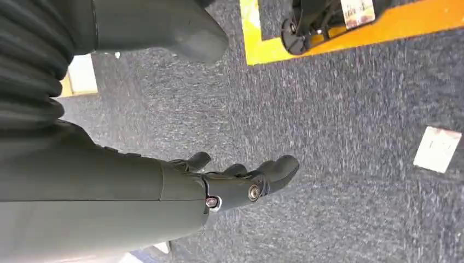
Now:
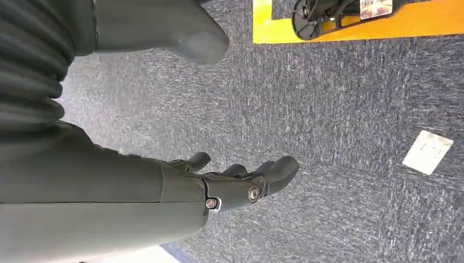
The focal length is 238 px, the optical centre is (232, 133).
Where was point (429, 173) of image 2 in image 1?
[444, 171]
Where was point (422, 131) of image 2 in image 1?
[427, 128]
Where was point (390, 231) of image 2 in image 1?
[415, 238]
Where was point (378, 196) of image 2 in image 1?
[395, 201]
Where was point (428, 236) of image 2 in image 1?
[457, 240]
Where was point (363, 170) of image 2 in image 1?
[374, 176]
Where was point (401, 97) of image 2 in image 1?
[400, 97]
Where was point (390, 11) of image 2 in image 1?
[373, 18]
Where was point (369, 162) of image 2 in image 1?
[379, 166]
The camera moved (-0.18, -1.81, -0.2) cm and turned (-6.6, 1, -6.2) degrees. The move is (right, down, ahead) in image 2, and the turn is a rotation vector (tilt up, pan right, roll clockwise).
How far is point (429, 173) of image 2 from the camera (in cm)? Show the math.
Match in image 1: (444, 171)
Lens distortion: small
Without the rotation = (444, 171) rotated by (6.6, -1, 6.2) degrees = (430, 165)
Parallax in y = 165 - 173 = -8 px, too small to triangulate
Estimated depth ≈ 47.3 cm
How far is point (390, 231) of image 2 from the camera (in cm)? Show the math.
Match in image 1: (415, 238)
Lens distortion: small
Without the rotation = (415, 238) rotated by (6.6, -1, 6.2) degrees = (390, 223)
Parallax in y = 223 - 231 = -8 px, too small to triangulate
Estimated depth ≈ 54.7 cm
